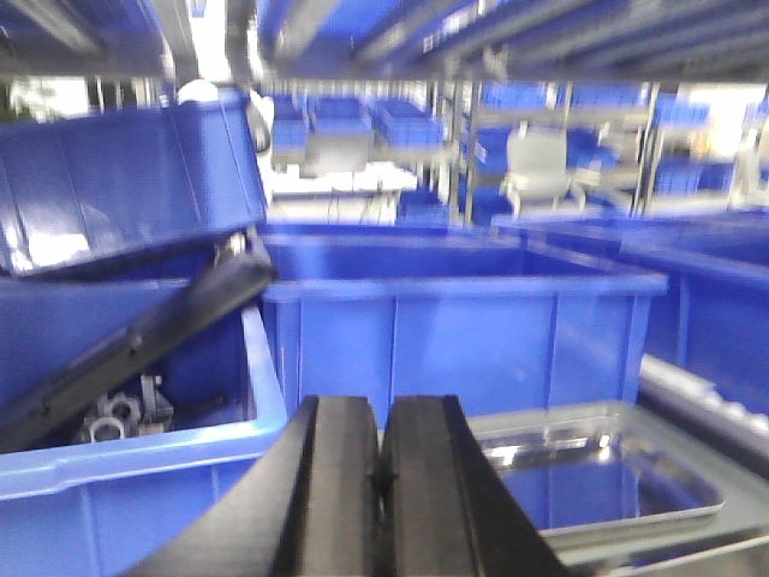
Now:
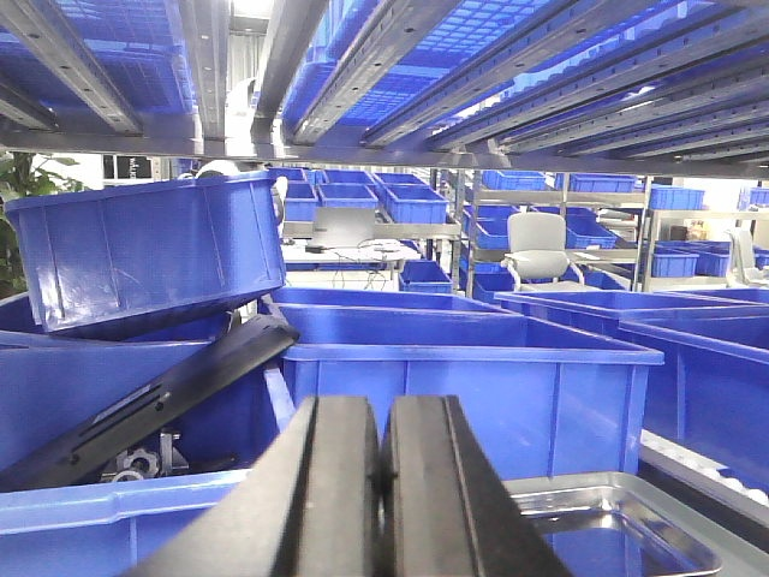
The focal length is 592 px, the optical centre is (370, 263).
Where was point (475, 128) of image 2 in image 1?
[469, 35]
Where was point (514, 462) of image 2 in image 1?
[508, 395]
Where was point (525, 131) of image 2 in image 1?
[524, 38]
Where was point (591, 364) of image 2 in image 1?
[590, 296]
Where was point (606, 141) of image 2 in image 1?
[611, 47]
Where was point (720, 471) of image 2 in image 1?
[722, 395]
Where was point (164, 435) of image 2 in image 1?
[144, 379]
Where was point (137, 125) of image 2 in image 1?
[99, 46]
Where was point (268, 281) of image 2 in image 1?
[248, 215]
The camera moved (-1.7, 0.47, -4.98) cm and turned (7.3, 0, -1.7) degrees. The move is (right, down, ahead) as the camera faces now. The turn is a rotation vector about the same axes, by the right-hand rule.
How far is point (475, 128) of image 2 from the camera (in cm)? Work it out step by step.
In image 1: (469, 35)
Lens distortion: small
With the camera's turn undone = (469, 35) rotated by (-7.3, 0, 1.7) degrees = (471, 121)
Disparity in y = 121 − 128 = -7 px, too small to triangulate
Depth by eye ≈ 108.0 cm
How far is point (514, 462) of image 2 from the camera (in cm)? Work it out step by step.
In image 1: (508, 395)
Lens distortion: small
With the camera's turn undone = (508, 395) rotated by (-7.3, 0, 1.7) degrees = (508, 481)
Disparity in y = 481 − 462 = 19 px
Pixels from centre = 481 − 263 = 218 px
Depth = (focal length × move down − pixels from centre × move ahead) ÷ disparity = (592 × 0.47 − 218 × (-4.98)) ÷ 19 = (278.24 − (-1085.64)) ÷ 19 = 1363.88 ÷ 19 = 71.8 cm
